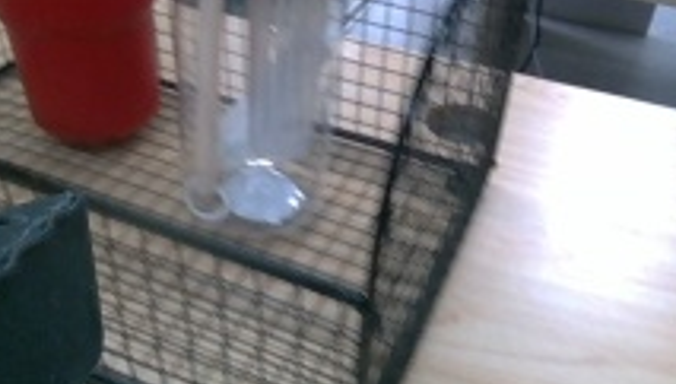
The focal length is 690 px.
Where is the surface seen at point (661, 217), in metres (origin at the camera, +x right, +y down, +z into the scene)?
(0.184, 0.014, 0.382)

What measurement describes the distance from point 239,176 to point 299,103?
4.6 centimetres

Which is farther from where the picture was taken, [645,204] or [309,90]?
[645,204]

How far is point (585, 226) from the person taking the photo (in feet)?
1.223

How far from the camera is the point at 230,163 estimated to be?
0.312 m

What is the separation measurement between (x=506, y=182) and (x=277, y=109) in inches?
6.60

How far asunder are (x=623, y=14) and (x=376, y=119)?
6.664 feet

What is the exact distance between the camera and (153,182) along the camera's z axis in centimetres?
37.5

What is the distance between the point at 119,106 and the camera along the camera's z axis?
1.233 ft

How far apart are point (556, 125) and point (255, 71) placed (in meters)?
0.249

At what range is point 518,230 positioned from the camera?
36.8cm

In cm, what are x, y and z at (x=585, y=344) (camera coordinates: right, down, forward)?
(11.2, 6.9, 30.7)

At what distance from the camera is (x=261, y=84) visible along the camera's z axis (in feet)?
0.937

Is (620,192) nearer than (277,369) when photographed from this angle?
No

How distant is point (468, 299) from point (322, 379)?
3.22 inches

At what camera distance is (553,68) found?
1.990m

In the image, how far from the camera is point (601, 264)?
34.9 centimetres

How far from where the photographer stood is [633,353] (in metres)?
0.304

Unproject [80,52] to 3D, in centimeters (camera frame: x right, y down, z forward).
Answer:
(-12.7, -7.0, 34.8)

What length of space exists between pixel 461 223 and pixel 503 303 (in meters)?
0.050
